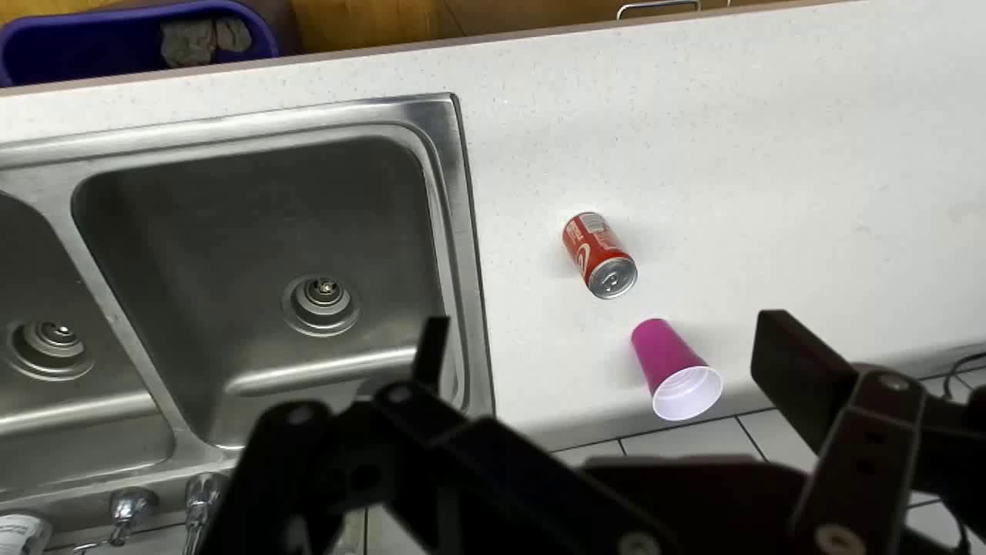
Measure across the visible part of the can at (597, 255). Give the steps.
Physical span ≈ 5.3 cm
Endpoints: (578, 268), (619, 241)
Span in the image = √((619 − 578)² + (268 − 241)²) = 49 px
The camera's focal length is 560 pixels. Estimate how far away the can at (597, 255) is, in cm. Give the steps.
Distance = focal length × physical span / span in the image = 560 × 5.3 / 49 = 60.6 cm
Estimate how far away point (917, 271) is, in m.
0.81
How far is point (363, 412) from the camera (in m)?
0.12
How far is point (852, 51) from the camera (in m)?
0.61
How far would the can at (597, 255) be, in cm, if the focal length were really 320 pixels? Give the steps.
Distance = focal length × physical span / span in the image = 320 × 5.3 / 49 = 34.6 cm
